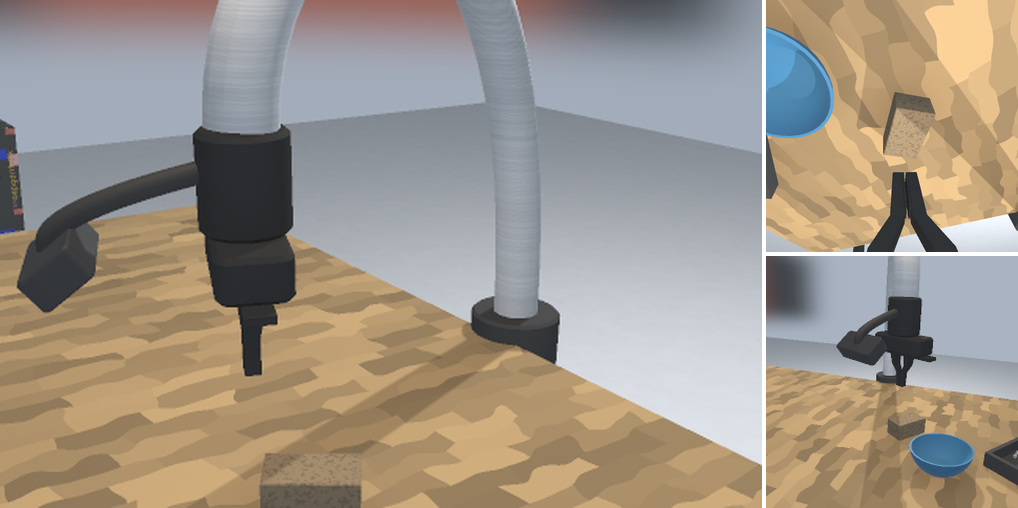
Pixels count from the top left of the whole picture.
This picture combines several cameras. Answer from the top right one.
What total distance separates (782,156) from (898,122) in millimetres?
181

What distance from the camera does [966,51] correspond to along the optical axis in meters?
0.19

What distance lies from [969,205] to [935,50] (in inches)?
12.26

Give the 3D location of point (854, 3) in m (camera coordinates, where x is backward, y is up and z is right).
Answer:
(-0.160, 0.101, -0.031)

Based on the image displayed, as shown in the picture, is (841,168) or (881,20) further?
(841,168)

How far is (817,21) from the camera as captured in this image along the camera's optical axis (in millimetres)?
167

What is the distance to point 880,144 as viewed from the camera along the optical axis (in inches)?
10.33

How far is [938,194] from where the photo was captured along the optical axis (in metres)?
0.34

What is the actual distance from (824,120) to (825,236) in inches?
14.36

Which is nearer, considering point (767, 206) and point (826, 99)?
point (826, 99)

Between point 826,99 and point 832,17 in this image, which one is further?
point 826,99

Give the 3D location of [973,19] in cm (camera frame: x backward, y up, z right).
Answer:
(-17.1, 9.4, 7.2)

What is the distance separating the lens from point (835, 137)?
0.825ft

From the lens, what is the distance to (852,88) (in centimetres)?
20.8

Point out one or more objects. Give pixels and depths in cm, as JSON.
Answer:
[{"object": "box", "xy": [907, 125], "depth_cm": 20.2}, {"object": "bowl", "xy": [774, 82], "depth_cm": 19.6}]

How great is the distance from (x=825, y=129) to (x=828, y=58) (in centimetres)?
9.2

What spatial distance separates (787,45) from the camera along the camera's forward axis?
0.559ft

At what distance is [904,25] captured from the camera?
0.17 metres
